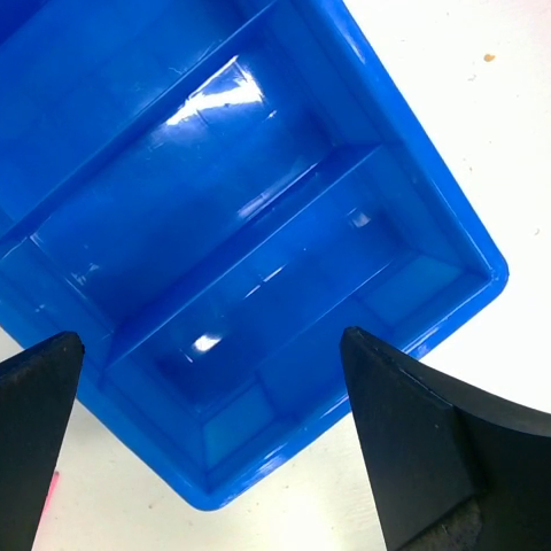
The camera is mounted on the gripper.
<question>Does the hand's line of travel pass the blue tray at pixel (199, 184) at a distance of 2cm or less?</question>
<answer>no</answer>
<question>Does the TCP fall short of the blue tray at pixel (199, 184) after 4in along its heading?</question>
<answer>yes</answer>
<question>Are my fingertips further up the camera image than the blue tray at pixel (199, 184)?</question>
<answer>no</answer>
